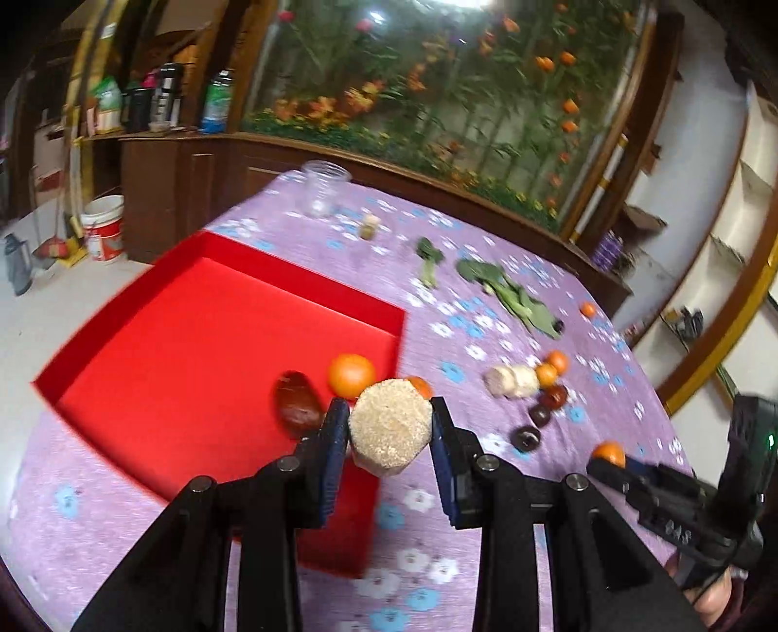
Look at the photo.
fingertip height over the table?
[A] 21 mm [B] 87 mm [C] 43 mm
[B]
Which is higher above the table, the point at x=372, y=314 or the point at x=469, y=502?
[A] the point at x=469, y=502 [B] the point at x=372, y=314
[A]
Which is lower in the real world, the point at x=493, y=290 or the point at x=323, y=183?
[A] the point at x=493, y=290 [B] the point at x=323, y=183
[A]
